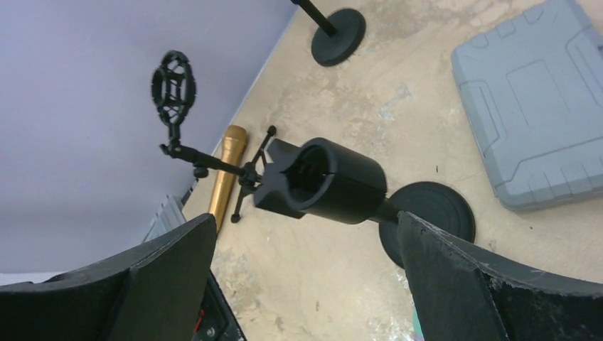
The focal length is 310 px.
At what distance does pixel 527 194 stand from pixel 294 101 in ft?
1.348

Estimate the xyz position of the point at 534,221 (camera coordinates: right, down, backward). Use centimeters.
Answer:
(22.3, 4.6, -30.0)

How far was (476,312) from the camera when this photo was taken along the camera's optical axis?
0.079 metres

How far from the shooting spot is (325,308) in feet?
1.384

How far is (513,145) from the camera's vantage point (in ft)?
0.944

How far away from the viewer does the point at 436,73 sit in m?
0.412

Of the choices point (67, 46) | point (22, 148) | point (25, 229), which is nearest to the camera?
point (67, 46)

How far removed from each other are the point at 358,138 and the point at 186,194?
20.04 inches

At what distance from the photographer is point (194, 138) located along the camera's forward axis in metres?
0.744

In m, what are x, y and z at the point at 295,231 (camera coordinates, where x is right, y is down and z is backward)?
(-0.019, 0.090, -0.494)

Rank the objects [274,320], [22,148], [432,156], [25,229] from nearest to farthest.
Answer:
[432,156] → [274,320] → [22,148] → [25,229]

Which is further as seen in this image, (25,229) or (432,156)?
(25,229)

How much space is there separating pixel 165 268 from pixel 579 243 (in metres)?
0.343

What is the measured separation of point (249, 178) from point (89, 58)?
375mm

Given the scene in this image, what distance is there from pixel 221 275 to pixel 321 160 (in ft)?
1.550

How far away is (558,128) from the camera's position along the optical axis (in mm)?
268

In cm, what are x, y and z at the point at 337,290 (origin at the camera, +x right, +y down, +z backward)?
(4.1, 15.6, -41.8)

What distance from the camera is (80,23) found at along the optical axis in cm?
52.4

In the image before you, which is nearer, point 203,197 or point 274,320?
point 274,320

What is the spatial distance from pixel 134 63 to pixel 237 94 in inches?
8.89

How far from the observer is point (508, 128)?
0.295 metres

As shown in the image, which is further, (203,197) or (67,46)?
(203,197)

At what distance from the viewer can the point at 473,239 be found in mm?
328
